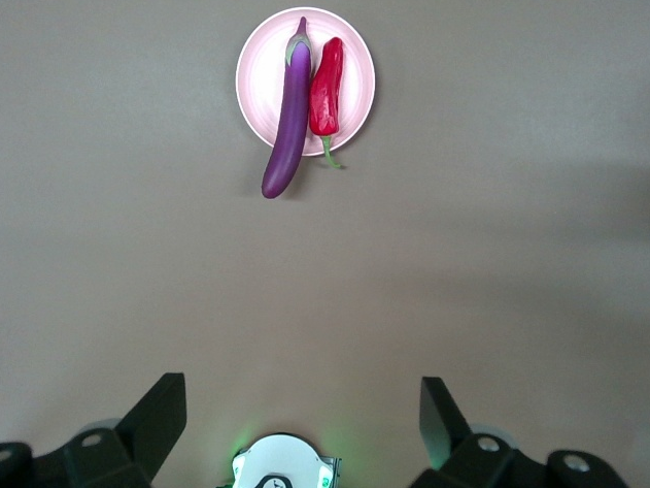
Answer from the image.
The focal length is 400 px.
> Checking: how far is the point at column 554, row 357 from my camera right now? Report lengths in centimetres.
approximately 66.6 cm
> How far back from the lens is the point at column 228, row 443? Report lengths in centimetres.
approximately 74.6 cm
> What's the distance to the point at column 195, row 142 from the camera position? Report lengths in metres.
approximately 0.619 m
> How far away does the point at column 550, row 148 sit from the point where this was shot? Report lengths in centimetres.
approximately 58.9 cm
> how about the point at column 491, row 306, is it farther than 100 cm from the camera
no
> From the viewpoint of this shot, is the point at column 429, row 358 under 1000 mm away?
yes
